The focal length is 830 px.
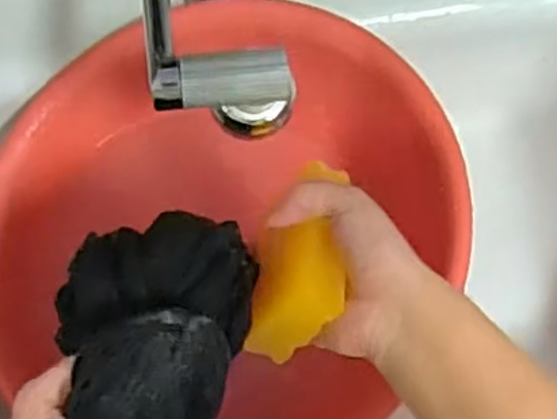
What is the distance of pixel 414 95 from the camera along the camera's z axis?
1.893 ft

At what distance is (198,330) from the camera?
41.2cm

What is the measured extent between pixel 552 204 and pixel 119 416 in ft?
1.559

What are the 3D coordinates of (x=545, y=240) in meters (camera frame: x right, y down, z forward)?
(0.231, 0.028, 0.725)

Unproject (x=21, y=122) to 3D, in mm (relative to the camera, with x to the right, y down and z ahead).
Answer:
(-201, -67, 649)

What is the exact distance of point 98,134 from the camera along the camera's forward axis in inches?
26.28

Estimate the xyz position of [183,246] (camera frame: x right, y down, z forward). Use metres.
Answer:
(-0.052, 0.021, 0.454)

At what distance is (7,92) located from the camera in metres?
0.745

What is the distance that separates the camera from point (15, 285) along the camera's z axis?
636 millimetres

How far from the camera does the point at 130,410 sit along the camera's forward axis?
383 mm

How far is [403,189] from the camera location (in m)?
0.597

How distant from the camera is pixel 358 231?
455 millimetres

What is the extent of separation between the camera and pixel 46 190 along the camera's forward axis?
2.139 ft
